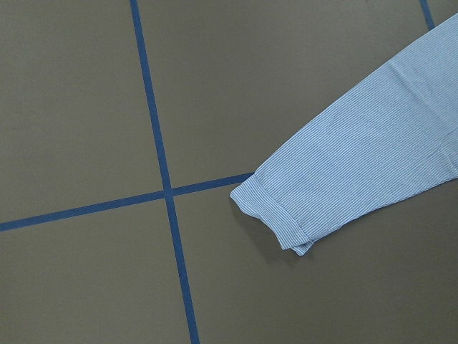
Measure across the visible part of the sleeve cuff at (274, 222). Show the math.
Real span ≈ 10.0 cm
Endpoints: (240, 185), (296, 246)
Span in pixels = √((296 - 240)² + (246 - 185)²) = 83 px
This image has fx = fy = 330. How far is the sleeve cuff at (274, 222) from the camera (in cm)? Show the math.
Depth = focal length × real span / span in pixels = 330 × 10.0 / 83 = 39.8 cm
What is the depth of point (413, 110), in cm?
44.3
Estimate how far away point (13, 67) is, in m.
0.440
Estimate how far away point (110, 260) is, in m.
0.406
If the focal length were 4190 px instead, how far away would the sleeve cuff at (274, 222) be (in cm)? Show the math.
Depth = focal length × real span / span in pixels = 4190 × 10.0 / 83 = 504.8 cm
